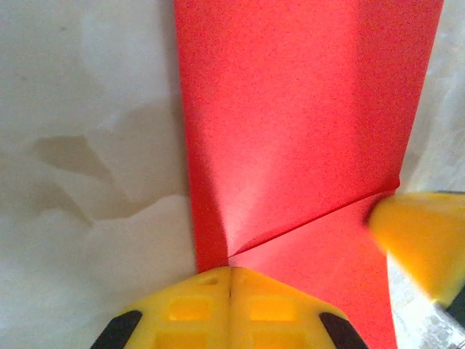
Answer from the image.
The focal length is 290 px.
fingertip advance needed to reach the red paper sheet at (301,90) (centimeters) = 1.3
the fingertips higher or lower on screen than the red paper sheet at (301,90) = lower
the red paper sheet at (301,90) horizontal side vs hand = right
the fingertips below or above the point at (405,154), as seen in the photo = below
